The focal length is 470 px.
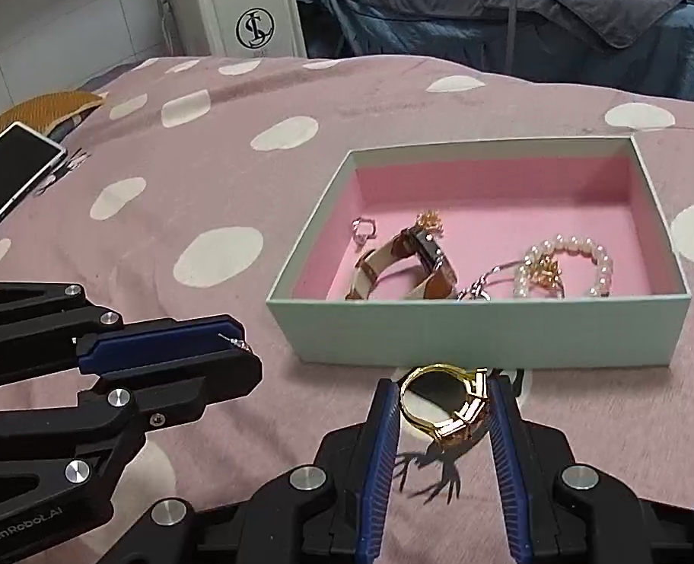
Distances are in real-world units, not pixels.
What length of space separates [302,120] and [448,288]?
0.312 meters

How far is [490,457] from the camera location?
0.602 ft

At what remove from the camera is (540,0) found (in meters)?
0.706

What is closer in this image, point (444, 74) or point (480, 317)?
point (480, 317)

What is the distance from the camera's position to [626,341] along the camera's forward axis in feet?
0.587

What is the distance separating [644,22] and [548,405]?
768 millimetres

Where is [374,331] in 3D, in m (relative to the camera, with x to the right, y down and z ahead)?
(0.013, 0.023, 0.221)

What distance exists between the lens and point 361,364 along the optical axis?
0.801 ft

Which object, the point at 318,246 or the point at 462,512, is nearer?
the point at 462,512

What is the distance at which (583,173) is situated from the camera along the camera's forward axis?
278 millimetres

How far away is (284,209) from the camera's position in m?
0.362

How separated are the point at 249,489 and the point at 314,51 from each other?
6.162ft

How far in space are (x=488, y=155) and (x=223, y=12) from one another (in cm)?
131.0

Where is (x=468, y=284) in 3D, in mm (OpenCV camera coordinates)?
(70, 1, 265)

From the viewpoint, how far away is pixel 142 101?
66.3 centimetres

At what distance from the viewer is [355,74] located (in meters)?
0.536

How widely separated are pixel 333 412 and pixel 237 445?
5.2cm

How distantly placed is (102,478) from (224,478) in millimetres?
117

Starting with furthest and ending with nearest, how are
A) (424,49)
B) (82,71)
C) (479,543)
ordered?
(82,71)
(424,49)
(479,543)

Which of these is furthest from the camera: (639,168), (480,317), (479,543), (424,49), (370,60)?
(424,49)

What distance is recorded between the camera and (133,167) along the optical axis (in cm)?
49.4

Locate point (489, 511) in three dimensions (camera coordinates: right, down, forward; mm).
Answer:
(53, 93, 165)

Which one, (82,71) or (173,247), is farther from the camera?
(82,71)
